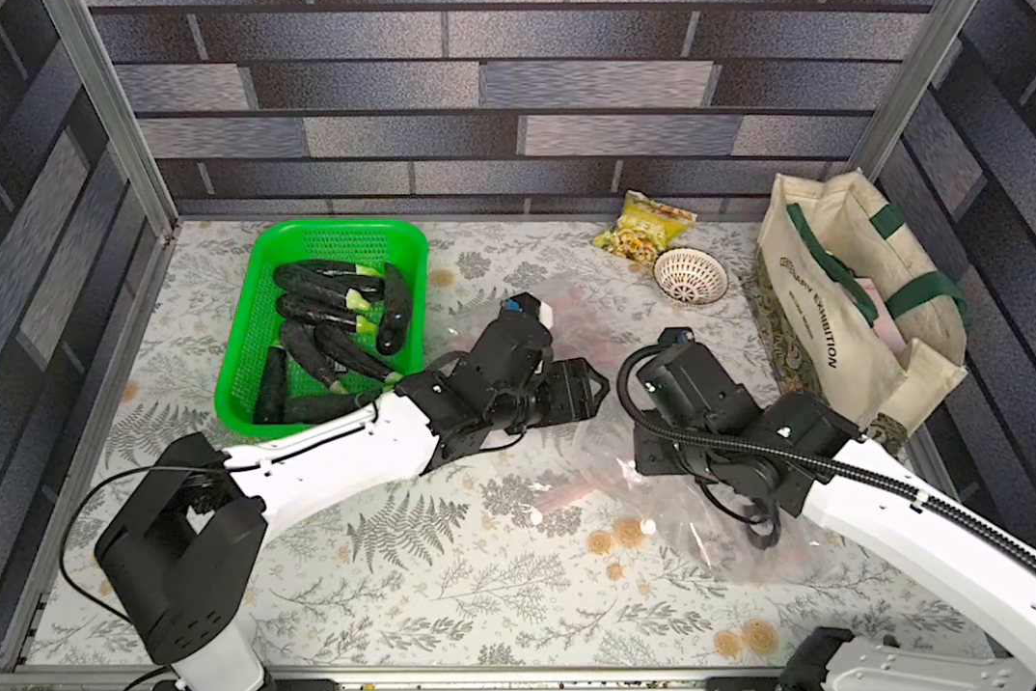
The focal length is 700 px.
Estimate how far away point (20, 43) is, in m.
0.873
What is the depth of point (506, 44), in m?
1.028
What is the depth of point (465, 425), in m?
0.616
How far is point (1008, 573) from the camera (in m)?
0.444
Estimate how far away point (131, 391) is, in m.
1.030
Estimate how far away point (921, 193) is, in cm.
104.0
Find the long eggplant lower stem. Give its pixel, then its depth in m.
(309, 312), 1.056 m
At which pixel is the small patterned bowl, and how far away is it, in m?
(688, 273), 1.133 m
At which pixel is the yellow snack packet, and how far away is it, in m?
(644, 228), 1.162 m
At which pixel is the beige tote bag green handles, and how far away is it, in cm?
(875, 320), 82.5 cm
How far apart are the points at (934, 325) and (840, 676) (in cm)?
45.0
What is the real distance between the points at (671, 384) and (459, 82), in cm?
64.5
